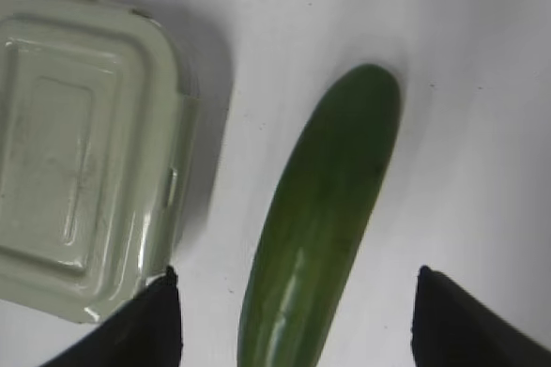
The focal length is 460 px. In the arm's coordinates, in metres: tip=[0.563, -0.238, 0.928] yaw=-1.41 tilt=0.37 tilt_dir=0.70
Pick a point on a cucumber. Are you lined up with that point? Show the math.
Cucumber: pixel (322, 235)
Going straight down, the gripper lands at: (333, 237)
Error right in the image: about -0.005 m
Error up in the image: about 0.001 m
Image right, in the arm's axes = (cos(yaw), sin(yaw)) = (cos(-1.41), sin(-1.41)) = (0.160, -0.987)
Image up, in the arm's axes = (-sin(yaw), cos(yaw)) = (0.987, 0.160)
Move = error right * image right + error up * image up = -0.005 * (0.160, -0.987) + 0.001 * (0.987, 0.160) = (0.000, 0.005) m
Goal = tip + move = (0.563, -0.238) + (0.000, 0.005) = (0.563, -0.233) m
Distance to move = sqrt(0.000^2 + 0.005^2) = 0.005 m
Lined up (within 0.02 m)? 0.005 < 0.02, so yes
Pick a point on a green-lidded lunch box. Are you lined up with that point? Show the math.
Green-lidded lunch box: pixel (88, 160)
Going straight down, the gripper lands at: (333, 237)
Error right in the image: about -0.115 m
Error up in the image: about 0.037 m
Image right, in the arm's axes = (cos(yaw), sin(yaw)) = (cos(-1.41), sin(-1.41)) = (0.160, -0.987)
Image up, in the arm's axes = (-sin(yaw), cos(yaw)) = (0.987, 0.160)
Move = error right * image right + error up * image up = -0.115 * (0.160, -0.987) + 0.037 * (0.987, 0.160) = (0.018, 0.119) m
Goal = tip + move = (0.563, -0.238) + (0.018, 0.119) = (0.581, -0.119) m
Distance to move = sqrt(0.018^2 + 0.119^2) = 0.120 m
Lined up (within 0.02 m)? 0.120 >= 0.02, so no
